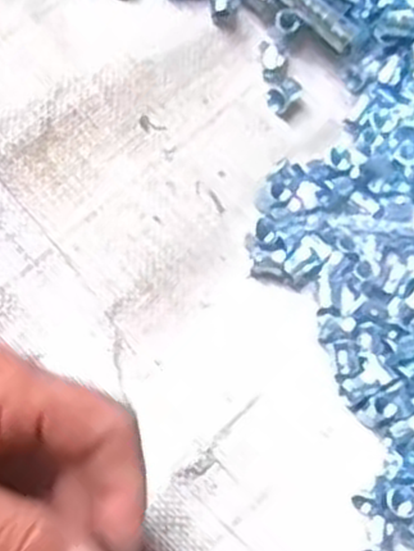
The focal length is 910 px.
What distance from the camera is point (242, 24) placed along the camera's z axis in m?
0.404

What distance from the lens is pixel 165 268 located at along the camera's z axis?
357 millimetres

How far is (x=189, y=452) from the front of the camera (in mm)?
325

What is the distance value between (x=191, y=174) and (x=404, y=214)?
0.288 ft

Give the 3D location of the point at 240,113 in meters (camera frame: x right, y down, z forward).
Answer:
(0.013, -0.067, 0.393)

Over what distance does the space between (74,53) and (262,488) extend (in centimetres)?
19.2

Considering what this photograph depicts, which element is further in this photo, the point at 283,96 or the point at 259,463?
the point at 283,96

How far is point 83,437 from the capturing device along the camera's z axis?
9.99 inches

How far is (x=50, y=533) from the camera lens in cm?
24.4

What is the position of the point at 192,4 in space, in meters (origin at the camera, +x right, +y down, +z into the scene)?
(-0.007, -0.116, 0.404)

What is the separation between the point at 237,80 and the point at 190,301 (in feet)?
0.337

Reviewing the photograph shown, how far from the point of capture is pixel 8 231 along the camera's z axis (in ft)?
1.123

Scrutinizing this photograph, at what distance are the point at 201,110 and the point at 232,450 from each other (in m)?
0.144

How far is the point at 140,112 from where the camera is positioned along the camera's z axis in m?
0.378

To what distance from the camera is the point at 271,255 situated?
363mm

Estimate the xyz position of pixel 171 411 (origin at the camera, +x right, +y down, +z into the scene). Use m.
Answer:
(-0.013, 0.050, 0.335)

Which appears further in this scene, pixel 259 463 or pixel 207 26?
pixel 207 26

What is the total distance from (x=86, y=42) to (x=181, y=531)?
7.99 inches

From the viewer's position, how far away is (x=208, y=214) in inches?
14.63
